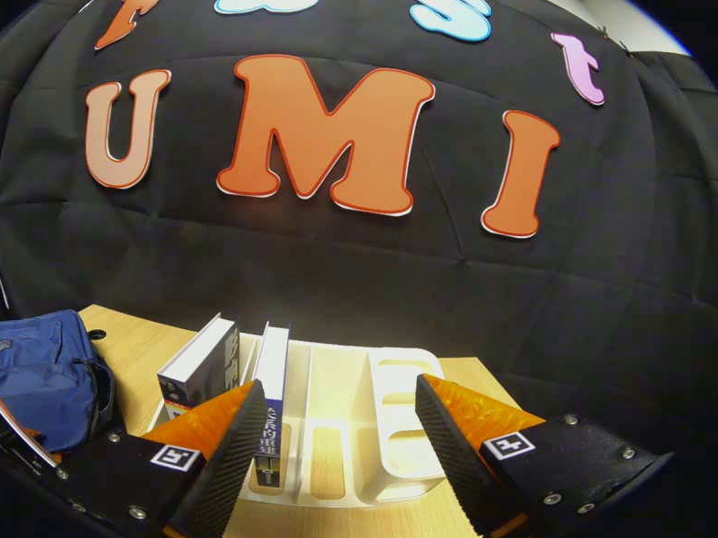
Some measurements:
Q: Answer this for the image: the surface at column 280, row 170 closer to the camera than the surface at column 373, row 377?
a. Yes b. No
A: b.
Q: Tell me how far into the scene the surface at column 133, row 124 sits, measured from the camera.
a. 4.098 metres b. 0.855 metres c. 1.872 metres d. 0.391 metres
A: d.
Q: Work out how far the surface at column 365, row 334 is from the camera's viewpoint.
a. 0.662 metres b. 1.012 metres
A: a.
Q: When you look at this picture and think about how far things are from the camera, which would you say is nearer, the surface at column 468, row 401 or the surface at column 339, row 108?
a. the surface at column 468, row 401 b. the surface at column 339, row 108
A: a.
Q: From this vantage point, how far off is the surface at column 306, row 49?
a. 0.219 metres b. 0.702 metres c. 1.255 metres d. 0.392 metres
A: d.
